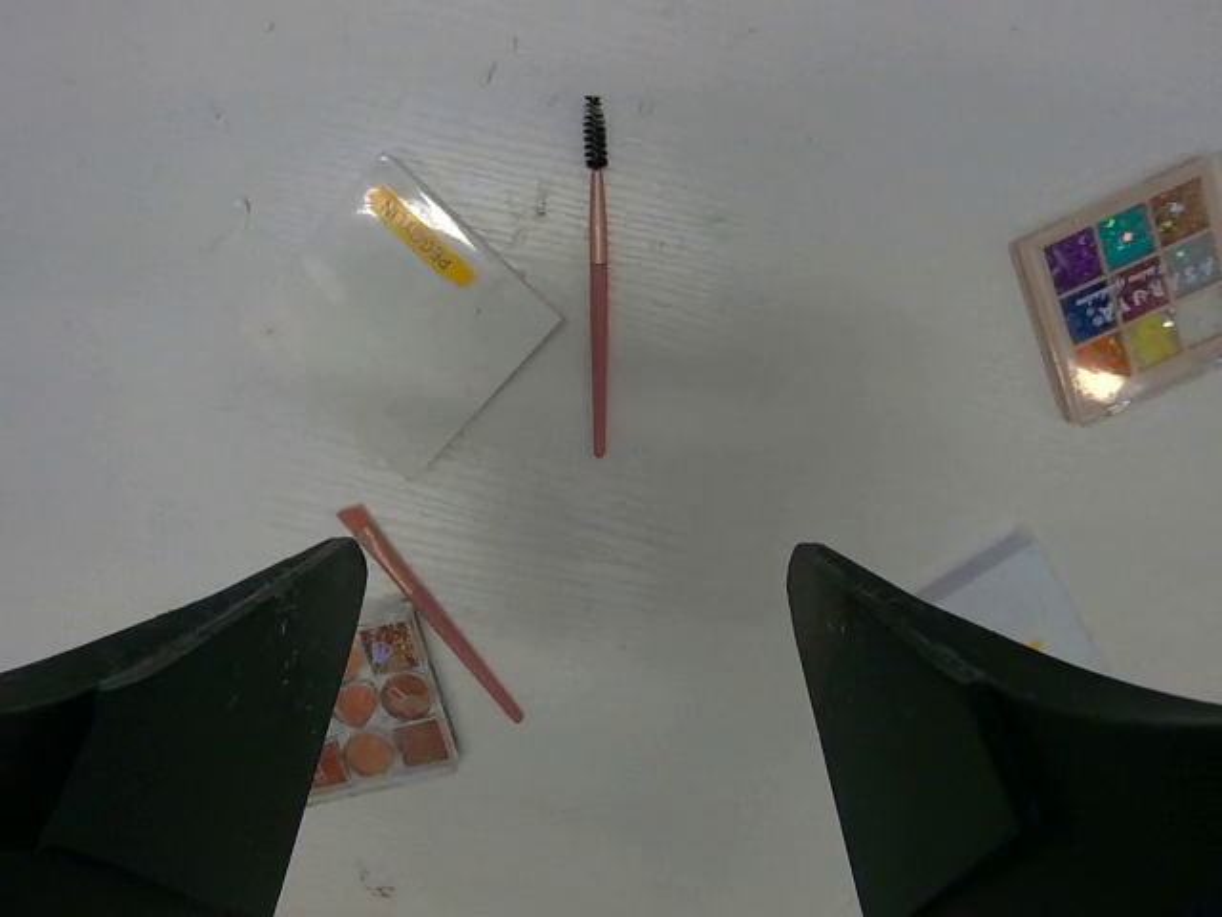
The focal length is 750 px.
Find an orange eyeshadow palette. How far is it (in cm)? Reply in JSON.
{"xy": [382, 698], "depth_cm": 27.8}
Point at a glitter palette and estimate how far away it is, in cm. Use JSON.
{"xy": [1127, 297], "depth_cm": 25.7}
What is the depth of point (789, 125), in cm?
24.2
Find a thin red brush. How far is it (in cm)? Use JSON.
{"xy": [430, 616], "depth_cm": 27.4}
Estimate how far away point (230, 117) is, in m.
0.234
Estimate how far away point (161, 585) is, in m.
0.269
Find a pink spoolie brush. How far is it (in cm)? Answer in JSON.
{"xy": [596, 287], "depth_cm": 25.0}
